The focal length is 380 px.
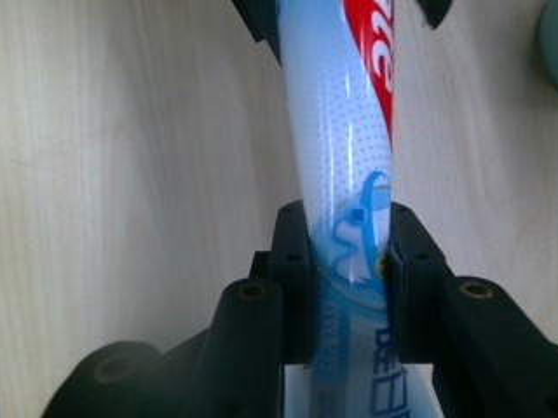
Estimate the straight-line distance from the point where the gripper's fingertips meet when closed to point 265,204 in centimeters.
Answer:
6.9

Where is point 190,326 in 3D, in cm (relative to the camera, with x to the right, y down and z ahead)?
(-4.0, 5.4, 17.7)

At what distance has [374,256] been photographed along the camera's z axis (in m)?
0.081

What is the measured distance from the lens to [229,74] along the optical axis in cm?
17.9

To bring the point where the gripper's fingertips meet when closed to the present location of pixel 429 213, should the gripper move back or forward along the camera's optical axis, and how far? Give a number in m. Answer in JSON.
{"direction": "forward", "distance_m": 0.058}

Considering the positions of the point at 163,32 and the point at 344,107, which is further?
the point at 163,32

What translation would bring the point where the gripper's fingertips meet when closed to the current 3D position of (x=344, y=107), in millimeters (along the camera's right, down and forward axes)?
(-4, -28, -30)

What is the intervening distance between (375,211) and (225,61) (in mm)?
128

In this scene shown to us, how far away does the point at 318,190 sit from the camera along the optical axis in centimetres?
8.4

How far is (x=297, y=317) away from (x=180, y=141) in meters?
0.125

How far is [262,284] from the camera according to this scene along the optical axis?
73 mm

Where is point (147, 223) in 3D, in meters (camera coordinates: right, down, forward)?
(-0.060, 0.007, 0.180)

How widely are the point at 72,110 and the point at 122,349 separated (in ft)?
0.516

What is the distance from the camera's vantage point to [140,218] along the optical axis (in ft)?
0.592

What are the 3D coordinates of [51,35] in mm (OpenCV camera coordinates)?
(-107, -82, 187)

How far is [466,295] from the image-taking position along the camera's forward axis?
67 millimetres

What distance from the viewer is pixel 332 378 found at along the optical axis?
0.082m

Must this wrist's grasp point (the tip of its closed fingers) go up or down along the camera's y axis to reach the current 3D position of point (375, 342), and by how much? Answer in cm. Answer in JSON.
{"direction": "down", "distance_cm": 2.2}

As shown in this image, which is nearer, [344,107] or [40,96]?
[344,107]

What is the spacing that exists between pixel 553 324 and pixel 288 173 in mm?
140

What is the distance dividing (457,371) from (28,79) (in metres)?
0.214

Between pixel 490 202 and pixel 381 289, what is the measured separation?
0.380 feet

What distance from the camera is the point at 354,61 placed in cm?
8.0

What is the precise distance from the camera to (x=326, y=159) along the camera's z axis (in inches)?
3.24

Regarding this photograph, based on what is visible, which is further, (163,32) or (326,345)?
(163,32)
